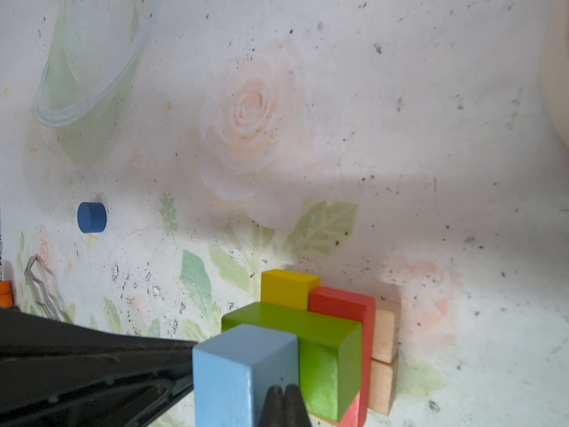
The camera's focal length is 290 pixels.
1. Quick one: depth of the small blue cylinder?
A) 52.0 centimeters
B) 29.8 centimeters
B
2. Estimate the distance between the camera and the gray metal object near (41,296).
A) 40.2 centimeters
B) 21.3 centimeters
A
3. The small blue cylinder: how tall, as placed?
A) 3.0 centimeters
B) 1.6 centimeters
B
